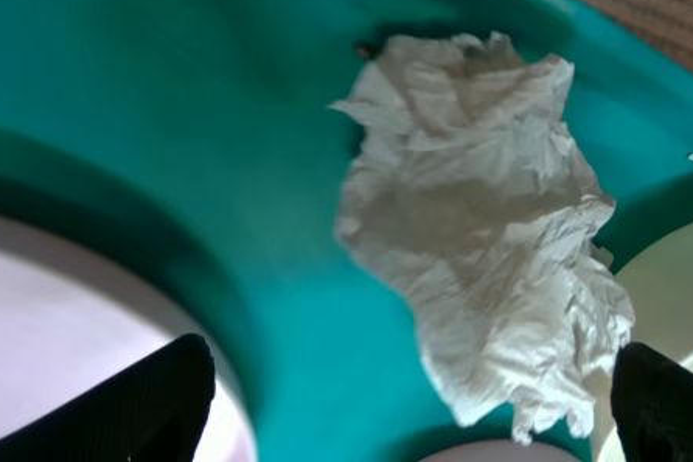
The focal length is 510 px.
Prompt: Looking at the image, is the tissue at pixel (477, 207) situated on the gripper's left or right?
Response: right

